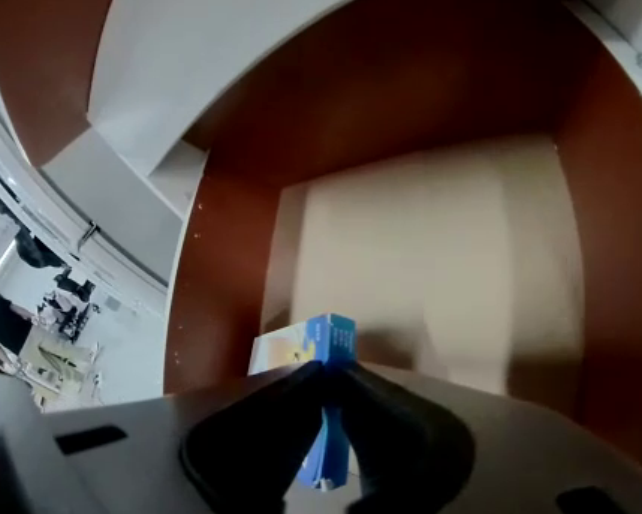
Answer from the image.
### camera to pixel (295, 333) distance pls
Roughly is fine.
0.14 m

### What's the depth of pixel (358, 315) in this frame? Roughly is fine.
0.18 m

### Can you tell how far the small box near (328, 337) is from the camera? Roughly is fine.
0.12 m

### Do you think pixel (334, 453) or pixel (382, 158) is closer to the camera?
pixel (334, 453)

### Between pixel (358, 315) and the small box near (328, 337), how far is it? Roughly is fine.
0.06 m

